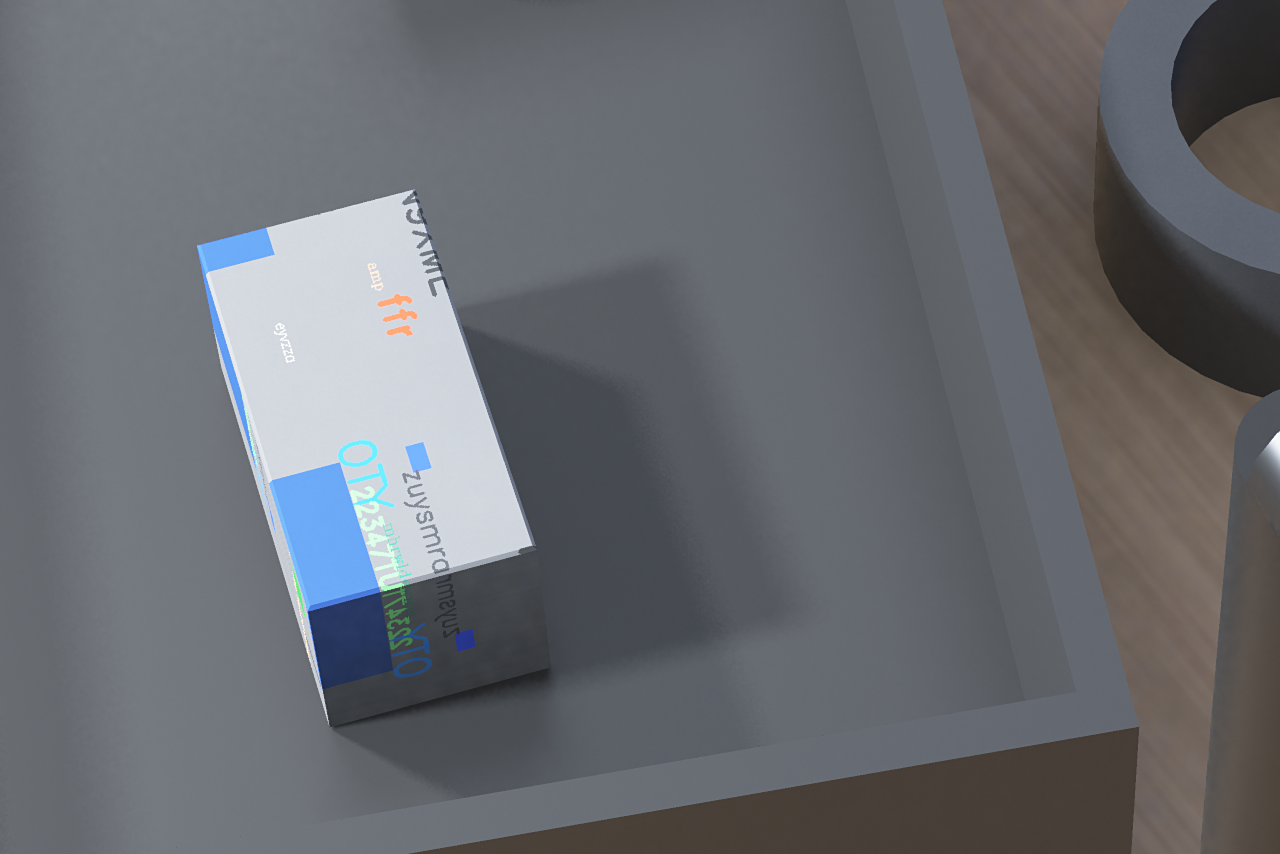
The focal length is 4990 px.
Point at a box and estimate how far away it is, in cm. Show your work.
Location: (376, 458)
Edges: (306, 217), (449, 694)
Span in pixels = sqrt((449 - 306)^2 + (694 - 217)^2) = 498 px
True span ≈ 11.3 cm
Depth = focal length * true span / span in pixels = 4990 * 11.3 / 498 = 113.2 cm
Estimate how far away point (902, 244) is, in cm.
117.3
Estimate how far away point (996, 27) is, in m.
1.214
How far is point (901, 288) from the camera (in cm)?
116.6
